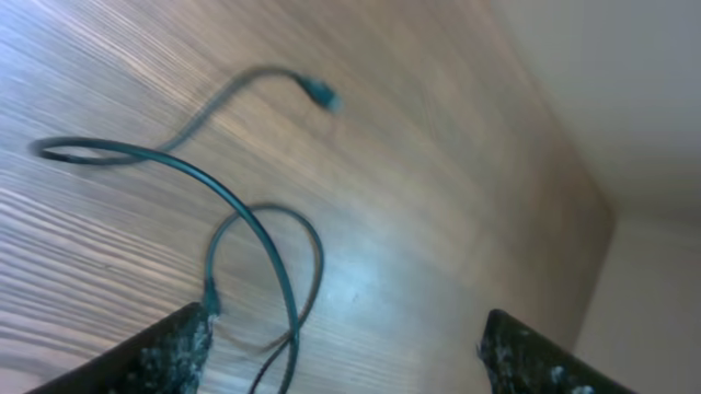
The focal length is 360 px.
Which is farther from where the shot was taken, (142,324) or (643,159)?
(643,159)

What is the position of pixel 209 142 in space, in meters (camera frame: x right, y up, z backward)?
(-0.133, 0.052, -0.334)

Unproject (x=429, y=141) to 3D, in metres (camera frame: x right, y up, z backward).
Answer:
(0.111, 0.080, -0.502)

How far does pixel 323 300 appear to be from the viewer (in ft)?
1.412

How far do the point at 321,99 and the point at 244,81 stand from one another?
87 millimetres

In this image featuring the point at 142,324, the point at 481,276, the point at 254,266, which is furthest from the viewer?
the point at 481,276

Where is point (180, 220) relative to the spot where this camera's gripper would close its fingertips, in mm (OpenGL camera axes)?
(-157, 13, -231)

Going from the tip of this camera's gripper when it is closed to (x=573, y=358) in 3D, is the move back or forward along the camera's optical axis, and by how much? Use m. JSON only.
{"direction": "back", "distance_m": 0.029}

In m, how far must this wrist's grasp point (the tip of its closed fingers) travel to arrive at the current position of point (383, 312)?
0.417

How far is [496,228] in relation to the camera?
0.625 m

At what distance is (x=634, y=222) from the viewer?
93.0 centimetres

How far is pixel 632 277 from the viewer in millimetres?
887

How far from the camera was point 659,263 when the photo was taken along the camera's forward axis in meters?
0.861

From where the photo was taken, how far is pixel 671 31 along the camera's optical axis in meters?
0.456

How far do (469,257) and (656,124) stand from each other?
0.407 m

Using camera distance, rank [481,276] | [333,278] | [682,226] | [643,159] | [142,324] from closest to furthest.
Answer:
[142,324]
[333,278]
[481,276]
[643,159]
[682,226]

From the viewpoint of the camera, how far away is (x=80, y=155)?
0.279 meters

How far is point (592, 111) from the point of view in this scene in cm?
65.5

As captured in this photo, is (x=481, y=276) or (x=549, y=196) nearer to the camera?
(x=481, y=276)

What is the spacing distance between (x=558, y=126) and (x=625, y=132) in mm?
116

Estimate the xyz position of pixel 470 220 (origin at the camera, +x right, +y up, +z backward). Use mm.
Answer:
(194, -37, -578)

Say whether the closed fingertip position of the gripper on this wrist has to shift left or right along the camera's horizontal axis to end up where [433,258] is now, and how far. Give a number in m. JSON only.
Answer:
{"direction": "right", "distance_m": 0.125}

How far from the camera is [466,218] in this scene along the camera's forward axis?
1.869 feet

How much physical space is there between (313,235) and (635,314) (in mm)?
886

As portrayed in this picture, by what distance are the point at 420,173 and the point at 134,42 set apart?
35.8cm

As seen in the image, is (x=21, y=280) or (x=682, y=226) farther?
(x=682, y=226)

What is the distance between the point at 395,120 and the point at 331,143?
103 mm
